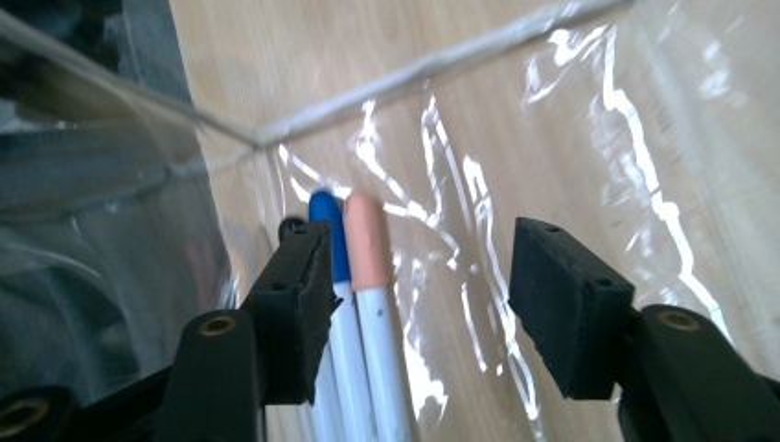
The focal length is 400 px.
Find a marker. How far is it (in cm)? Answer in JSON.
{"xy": [367, 247], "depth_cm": 18.6}
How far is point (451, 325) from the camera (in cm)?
18.7
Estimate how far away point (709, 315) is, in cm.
16.3
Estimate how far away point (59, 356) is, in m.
0.21
